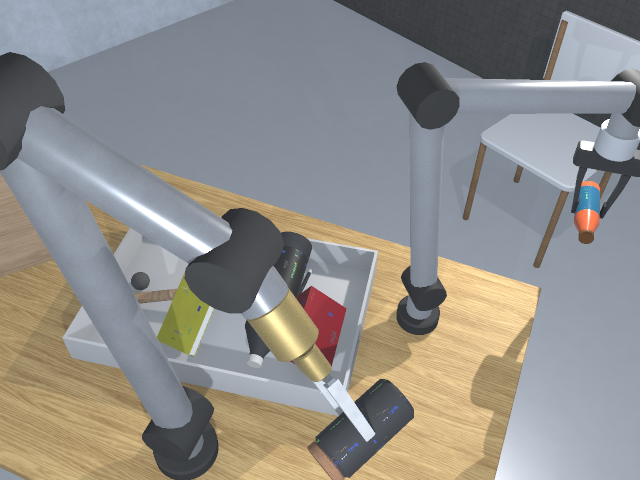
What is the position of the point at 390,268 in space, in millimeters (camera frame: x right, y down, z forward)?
(173, 70, 1580)

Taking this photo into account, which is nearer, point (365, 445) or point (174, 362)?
point (365, 445)

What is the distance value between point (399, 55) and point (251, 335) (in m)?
2.90

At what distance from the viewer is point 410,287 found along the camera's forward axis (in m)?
1.37

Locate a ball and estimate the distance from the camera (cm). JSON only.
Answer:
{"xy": [140, 281], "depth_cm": 149.3}

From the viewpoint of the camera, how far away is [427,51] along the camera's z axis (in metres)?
3.87

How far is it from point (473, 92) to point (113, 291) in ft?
2.04

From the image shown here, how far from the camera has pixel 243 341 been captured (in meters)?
1.43

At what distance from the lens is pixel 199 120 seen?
3.38 metres

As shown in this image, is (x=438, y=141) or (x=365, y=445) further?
(x=438, y=141)

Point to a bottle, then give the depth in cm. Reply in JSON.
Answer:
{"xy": [587, 212], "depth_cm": 135.0}

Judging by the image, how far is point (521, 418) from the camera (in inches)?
87.36

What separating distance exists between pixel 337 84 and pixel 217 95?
67.3 cm

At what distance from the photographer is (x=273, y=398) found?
131.6 cm

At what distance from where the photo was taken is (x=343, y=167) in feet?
10.26

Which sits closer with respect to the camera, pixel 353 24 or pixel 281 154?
pixel 281 154

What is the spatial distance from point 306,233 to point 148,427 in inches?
26.96

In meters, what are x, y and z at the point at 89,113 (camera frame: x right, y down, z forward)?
(-1.224, -0.672, 3.412)

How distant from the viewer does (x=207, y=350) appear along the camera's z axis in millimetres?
1408
